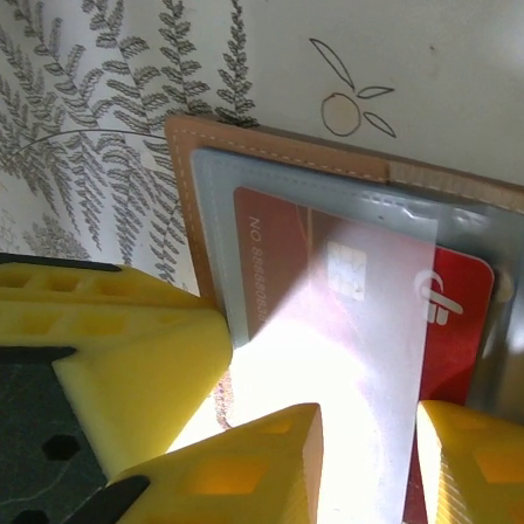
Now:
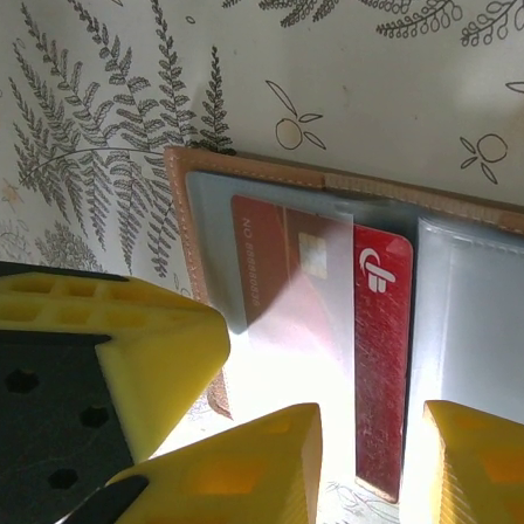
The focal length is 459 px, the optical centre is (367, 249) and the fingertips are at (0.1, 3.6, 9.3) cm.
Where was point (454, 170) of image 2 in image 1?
out of view
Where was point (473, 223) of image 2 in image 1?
out of view
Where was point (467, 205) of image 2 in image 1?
out of view
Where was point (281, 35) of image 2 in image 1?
out of view
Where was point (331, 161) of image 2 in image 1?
[402, 150]
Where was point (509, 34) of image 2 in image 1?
out of view
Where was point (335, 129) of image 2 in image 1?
[412, 109]
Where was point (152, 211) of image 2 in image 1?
[155, 208]
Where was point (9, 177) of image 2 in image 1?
out of view
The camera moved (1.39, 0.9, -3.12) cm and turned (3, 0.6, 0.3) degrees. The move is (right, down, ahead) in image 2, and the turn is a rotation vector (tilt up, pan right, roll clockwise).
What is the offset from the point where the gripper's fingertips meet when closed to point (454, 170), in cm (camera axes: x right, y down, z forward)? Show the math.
In image 1: out of view, so can't triangulate
Estimated depth ≈ 9.5 cm
Right of the camera = (x - centre x) * depth / focal length = (454 - 367) * 9.5 / 459 = 1.8 cm
Down from the camera = (y - centre y) * depth / focal length = (170 - 249) * 9.5 / 459 = -1.6 cm
From the fingertips = (right, down, depth) - fingertips = (1.8, -1.6, 9.5) - (0.1, 3.6, 9.3) = (1.7, -5.2, 0.2) cm
Between the fingers? no
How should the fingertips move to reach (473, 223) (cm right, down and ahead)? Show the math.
In image 1: out of view, so can't triangulate
Estimated depth ≈ 9.3 cm
Right of the camera = (x - centre x) * depth / focal length = (473 - 367) * 9.3 / 459 = 2.1 cm
Down from the camera = (y - centre y) * depth / focal length = (223 - 249) * 9.3 / 459 = -0.5 cm
From the fingertips = (right, down, depth) - fingertips = (2.1, -0.5, 9.3) - (0.1, 3.6, 9.3) = (2.0, -4.1, 0.0) cm
Between the fingers? no
